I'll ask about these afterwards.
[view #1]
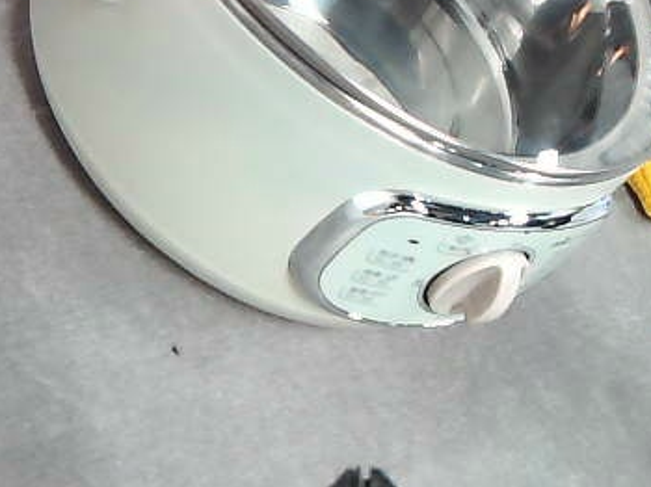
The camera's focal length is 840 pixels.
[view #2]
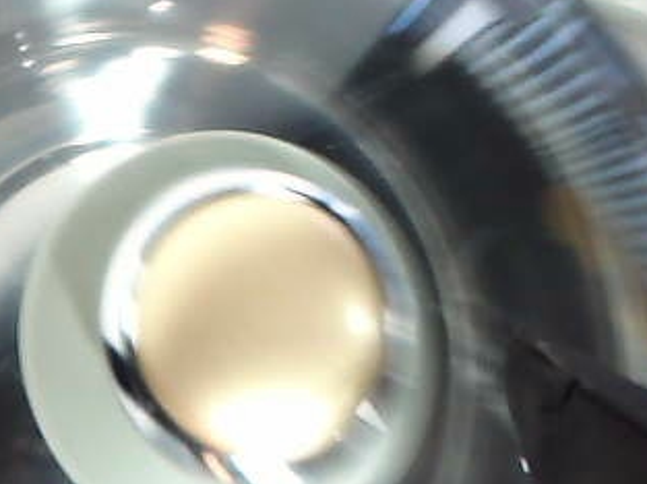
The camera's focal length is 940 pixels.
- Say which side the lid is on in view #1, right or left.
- right
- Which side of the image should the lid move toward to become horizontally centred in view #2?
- right
